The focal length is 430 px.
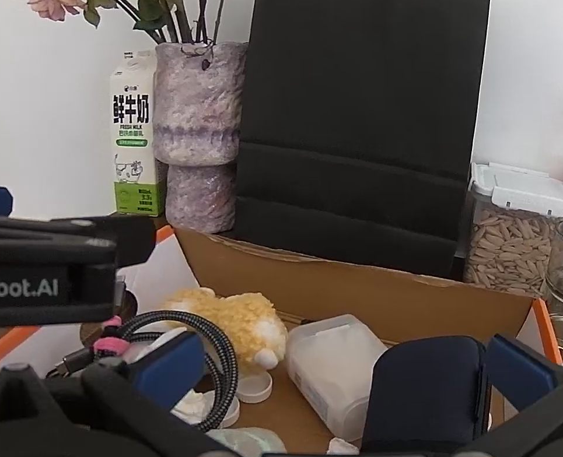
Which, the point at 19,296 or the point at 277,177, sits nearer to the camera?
the point at 19,296

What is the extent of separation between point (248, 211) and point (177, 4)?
0.831 feet

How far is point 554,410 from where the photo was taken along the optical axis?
0.06m

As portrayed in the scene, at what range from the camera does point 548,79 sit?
40.8 cm

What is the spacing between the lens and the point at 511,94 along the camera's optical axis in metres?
0.43

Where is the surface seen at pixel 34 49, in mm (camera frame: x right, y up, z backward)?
(-534, 369, -750)

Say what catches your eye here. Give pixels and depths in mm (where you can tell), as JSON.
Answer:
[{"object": "coiled braided cable", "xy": [222, 351]}, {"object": "open cardboard box", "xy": [346, 273], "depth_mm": 344}, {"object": "seed jar", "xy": [513, 232], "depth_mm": 384}, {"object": "yellow plush toy", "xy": [234, 316], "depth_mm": 278}, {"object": "navy zip case", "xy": [425, 386], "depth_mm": 208}, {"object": "white translucent container", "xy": [331, 362], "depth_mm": 274}]

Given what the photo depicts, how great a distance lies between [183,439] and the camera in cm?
6.3

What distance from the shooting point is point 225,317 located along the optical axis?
279 millimetres

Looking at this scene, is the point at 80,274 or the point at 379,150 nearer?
the point at 80,274

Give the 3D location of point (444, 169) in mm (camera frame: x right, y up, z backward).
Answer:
(153, 56, -388)

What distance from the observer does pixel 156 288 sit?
364 mm

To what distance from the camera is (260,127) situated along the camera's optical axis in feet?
1.53

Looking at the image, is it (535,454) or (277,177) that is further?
(277,177)

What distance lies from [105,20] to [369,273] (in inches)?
24.69

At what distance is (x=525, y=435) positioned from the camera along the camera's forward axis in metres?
0.06

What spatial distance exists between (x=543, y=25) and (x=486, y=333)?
0.35 meters

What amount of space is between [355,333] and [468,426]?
12.4 cm
